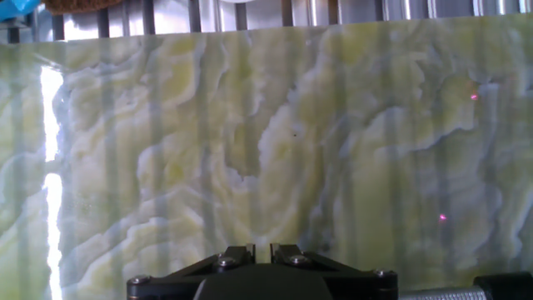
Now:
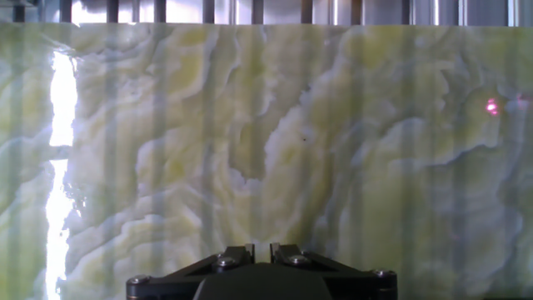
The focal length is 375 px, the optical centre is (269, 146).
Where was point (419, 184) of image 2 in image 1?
[404, 168]
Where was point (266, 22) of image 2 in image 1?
[250, 28]
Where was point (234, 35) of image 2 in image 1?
[221, 41]
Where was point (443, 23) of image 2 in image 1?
[414, 17]
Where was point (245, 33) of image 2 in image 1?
[231, 39]
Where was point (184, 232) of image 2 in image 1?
[187, 231]
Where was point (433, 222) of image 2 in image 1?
[420, 203]
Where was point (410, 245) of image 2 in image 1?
[400, 226]
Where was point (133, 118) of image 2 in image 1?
[131, 127]
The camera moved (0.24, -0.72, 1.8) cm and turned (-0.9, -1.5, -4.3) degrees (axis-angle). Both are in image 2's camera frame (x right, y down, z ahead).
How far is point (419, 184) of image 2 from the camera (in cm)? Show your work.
Same point in image 1: (404, 168)
Lens distortion: small
With the camera's turn undone = (404, 168) rotated by (0.9, 1.5, 4.3) degrees = (413, 173)
Disparity in y = 173 - 184 = -11 px
Pixels from centre = 173 - 146 = 27 px
Depth = (focal length · move down - pixels from centre · move ahead) / disparity = (375 · (-0.72) - 27 · 1.8) / (-11) = (-270 - 48.6) / (-11) = -318.6 / (-11) = 29.0 cm
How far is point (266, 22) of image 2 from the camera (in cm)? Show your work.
Same point in image 1: (250, 28)
Lens distortion: small
With the camera's turn undone = (250, 28) rotated by (0.9, 1.5, 4.3) degrees = (269, 21)
Disparity in x = 269 - 266 = 3 px, too small to triangulate
Estimated depth ≈ 30.7 cm
